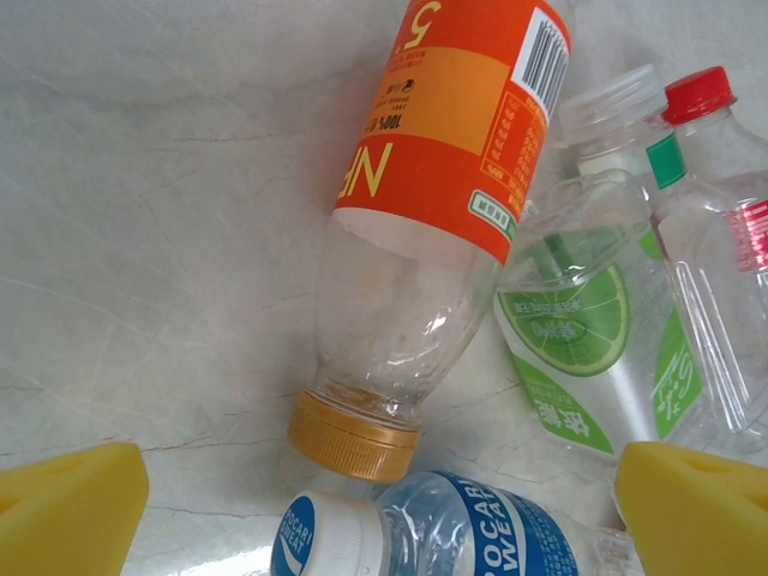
Robot, is the Pocari Sweat bottle at (438, 522) under 2.7cm from your finger tips?
1: Yes
2: No
2: No
Is the orange-label bottle at (454, 131) on the left or right of the gripper as seen in the photo?
1: left
2: right
2: right
Suppose you drive the end effector forward by 4cm. Would you still come up short of the orange-label bottle at (454, 131)?
1: No
2: Yes
2: Yes
